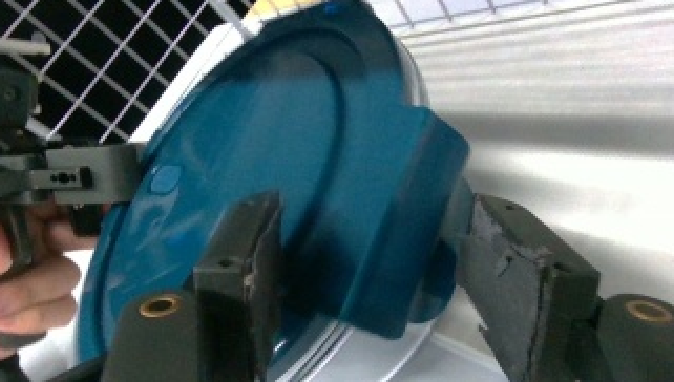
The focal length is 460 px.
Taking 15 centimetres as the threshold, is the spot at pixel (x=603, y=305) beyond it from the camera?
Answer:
No.
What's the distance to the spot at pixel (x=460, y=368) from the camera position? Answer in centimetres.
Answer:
15 centimetres.
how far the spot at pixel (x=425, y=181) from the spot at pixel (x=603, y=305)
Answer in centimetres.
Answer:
4 centimetres.
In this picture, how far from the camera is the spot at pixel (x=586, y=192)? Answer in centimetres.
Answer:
15 centimetres.
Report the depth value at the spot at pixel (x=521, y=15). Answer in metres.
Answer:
0.22 metres.
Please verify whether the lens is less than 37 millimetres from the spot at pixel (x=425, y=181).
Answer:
No.
